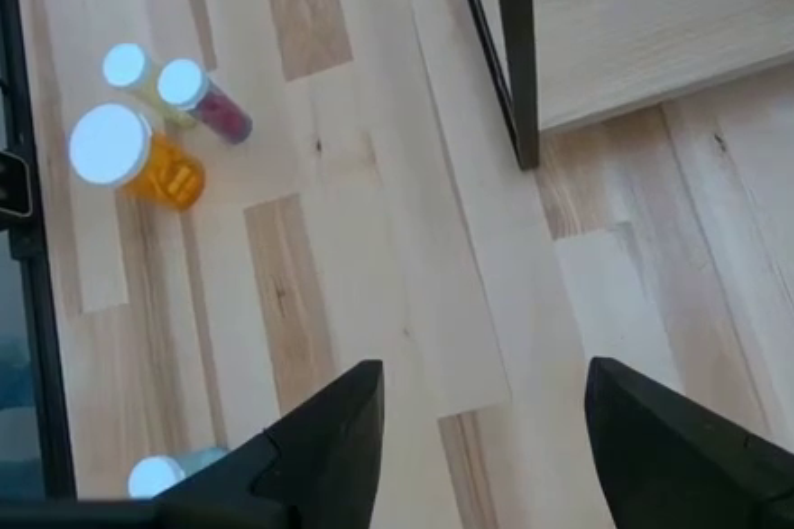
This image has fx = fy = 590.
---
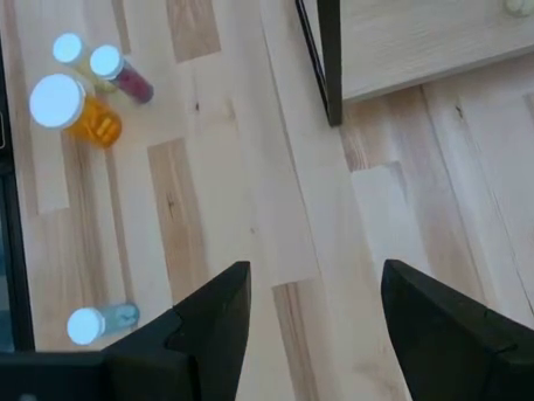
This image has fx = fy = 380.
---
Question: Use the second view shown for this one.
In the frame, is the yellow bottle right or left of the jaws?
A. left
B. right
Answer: A. left

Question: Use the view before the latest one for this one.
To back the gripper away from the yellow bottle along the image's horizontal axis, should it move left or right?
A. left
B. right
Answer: B. right

